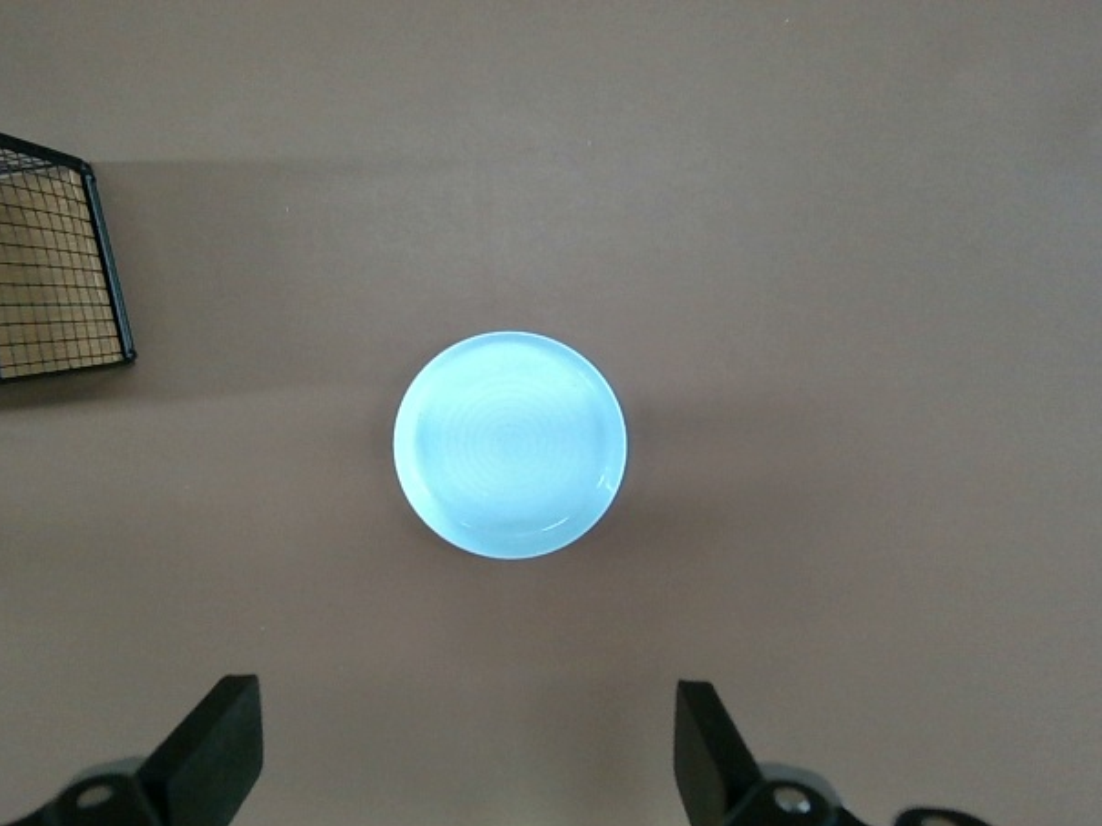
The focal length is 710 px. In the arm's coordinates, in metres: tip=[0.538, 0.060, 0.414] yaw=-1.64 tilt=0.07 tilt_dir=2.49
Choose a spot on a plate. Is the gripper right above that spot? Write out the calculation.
Plate: pixel (508, 436)
Spot straight below the gripper: (524, 423)
Offset right in the image ~ -0.014 m
Offset up in the image ~ -0.012 m
Image right, in the arm's axes = (cos(yaw), sin(yaw)) = (cos(-1.64), sin(-1.64)) = (-0.069, -0.998)
Image up, in the arm's axes = (-sin(yaw), cos(yaw)) = (0.998, -0.069)
Move = offset right * image right + offset up * image up = -0.014 * (-0.069, -0.998) + (-0.012) * (0.998, -0.069) = (-0.011, 0.015) m
New position = tip + move = (0.538, 0.060) + (-0.011, 0.015) = (0.527, 0.075) m
Distance to move = sqrt((-0.011)**2 + 0.015**2) = 0.019 m
Lined up (within 0.02 m)? 0.019 < 0.02, so yes
